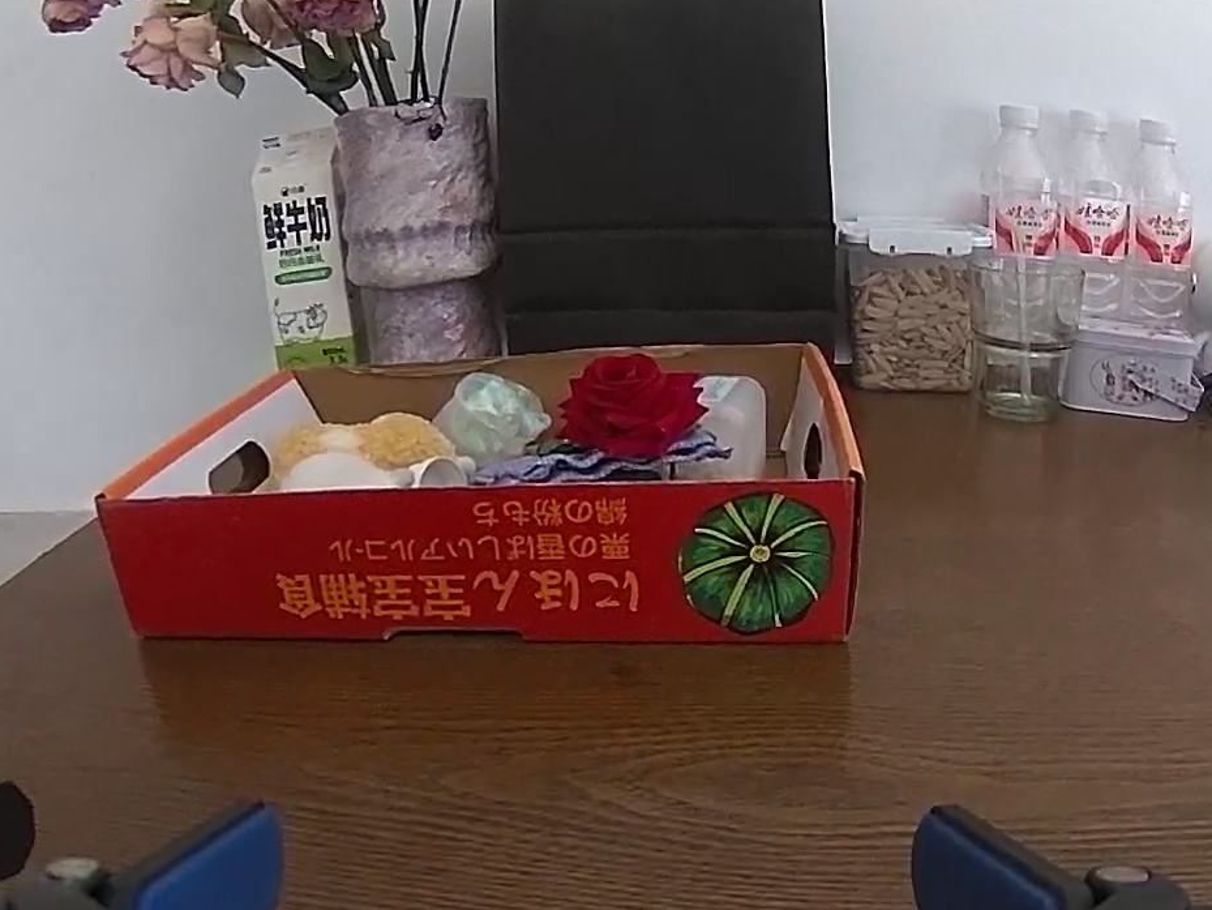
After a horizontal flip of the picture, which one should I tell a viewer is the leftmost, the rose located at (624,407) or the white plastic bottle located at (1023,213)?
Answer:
The white plastic bottle.
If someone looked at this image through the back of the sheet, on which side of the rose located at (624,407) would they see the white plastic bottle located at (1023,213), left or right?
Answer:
Left.
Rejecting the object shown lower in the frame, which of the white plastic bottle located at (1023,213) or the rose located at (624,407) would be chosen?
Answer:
The white plastic bottle.
